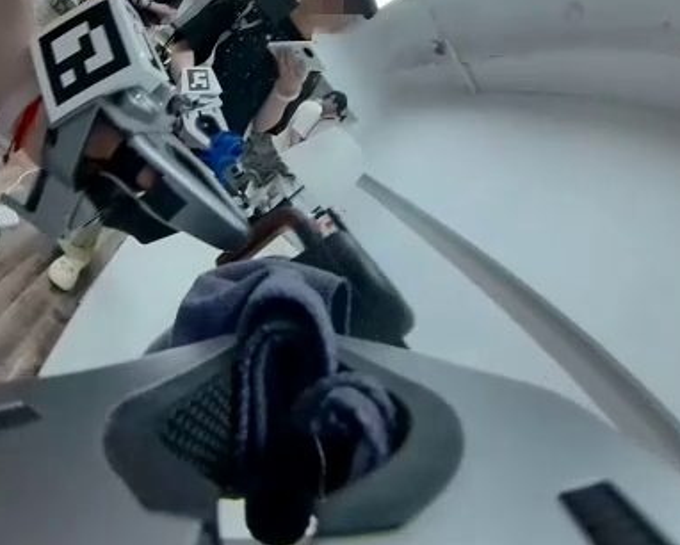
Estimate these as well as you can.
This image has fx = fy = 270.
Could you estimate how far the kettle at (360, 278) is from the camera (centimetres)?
17.1 centimetres
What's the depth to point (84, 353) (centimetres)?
16.5 centimetres
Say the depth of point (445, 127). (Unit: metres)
2.743 metres
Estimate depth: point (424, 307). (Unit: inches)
78.1 inches
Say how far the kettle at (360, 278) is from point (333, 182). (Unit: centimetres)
52.0 centimetres
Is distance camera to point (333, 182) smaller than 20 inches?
nope
